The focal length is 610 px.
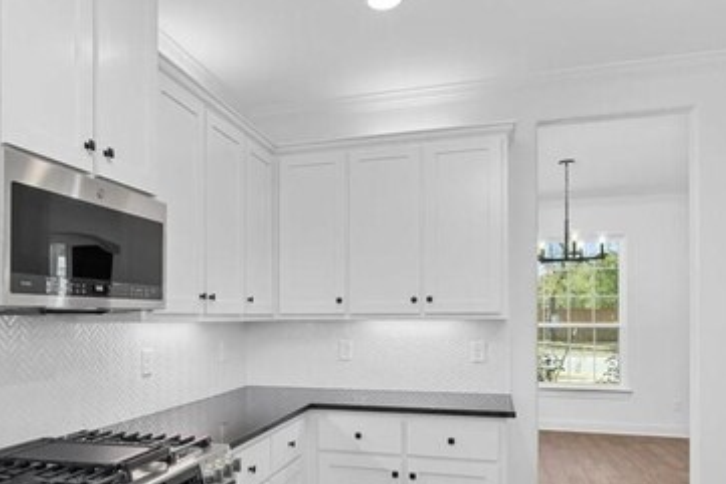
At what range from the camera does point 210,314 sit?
2755 mm

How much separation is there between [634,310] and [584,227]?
1094mm

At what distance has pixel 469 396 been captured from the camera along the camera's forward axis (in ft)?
11.6

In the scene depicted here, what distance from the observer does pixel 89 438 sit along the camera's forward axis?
202cm

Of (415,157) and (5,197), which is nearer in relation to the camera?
(5,197)

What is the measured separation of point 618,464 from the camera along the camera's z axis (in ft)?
19.0

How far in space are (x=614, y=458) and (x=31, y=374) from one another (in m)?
5.62

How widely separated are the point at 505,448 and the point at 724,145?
6.64 ft

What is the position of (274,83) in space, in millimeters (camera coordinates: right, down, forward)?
(-544, -942, 3702)

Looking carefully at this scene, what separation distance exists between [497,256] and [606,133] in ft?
6.26

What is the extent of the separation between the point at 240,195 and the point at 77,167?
1464 millimetres

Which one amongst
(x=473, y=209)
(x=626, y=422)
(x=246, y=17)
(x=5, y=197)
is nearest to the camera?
(x=5, y=197)

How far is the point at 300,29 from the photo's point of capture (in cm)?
303

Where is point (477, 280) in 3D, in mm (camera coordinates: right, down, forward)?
(612, 218, 3413)

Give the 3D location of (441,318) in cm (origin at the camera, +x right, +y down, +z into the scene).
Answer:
(43, 44, 346)

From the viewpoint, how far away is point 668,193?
23.5 feet

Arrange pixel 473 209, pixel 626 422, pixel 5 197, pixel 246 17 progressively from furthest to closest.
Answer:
pixel 626 422, pixel 473 209, pixel 246 17, pixel 5 197

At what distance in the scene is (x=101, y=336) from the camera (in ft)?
7.75

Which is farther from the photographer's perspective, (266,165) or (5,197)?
(266,165)

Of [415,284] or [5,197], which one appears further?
[415,284]

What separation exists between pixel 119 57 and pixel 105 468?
1.28 metres

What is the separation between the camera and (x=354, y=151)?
363 centimetres

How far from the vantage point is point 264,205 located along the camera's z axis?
3525mm
